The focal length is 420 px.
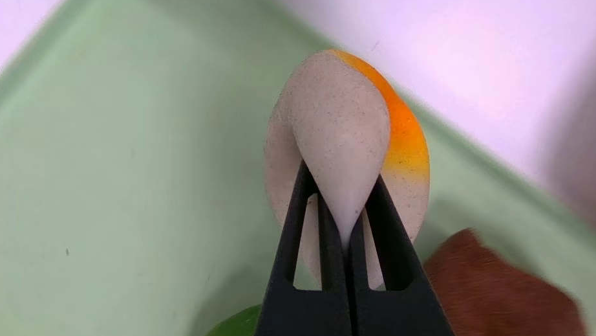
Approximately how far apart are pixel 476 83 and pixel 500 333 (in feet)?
0.47

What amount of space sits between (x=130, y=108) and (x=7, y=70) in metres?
0.07

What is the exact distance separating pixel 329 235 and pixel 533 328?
0.458 ft

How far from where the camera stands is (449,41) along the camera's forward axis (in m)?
0.26

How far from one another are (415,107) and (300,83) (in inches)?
5.49

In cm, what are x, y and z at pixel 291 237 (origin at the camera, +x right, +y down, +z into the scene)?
(-0.1, 1.5, 8.9)

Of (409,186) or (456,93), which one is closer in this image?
(409,186)

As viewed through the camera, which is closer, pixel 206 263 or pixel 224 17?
pixel 206 263

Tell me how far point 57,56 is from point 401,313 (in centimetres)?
25.4

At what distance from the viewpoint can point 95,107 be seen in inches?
9.52

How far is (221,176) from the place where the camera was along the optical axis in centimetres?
23.7

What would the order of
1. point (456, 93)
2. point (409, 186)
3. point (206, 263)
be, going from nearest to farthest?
1. point (409, 186)
2. point (206, 263)
3. point (456, 93)

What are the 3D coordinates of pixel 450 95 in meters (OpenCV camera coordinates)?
(0.090, -0.043, 0.249)

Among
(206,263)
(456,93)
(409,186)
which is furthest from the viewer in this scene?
(456,93)

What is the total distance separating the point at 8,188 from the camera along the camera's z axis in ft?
0.77

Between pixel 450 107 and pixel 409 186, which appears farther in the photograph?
pixel 450 107

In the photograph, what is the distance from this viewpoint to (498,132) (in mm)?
246

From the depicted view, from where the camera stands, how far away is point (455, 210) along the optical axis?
0.24 metres

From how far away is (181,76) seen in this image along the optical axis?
24.6 cm

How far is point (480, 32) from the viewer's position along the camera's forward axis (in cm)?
25.9

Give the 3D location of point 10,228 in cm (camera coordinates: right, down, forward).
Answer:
(-16.0, 3.4, 23.0)

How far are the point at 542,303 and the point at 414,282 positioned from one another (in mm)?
140

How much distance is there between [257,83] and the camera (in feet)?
0.81
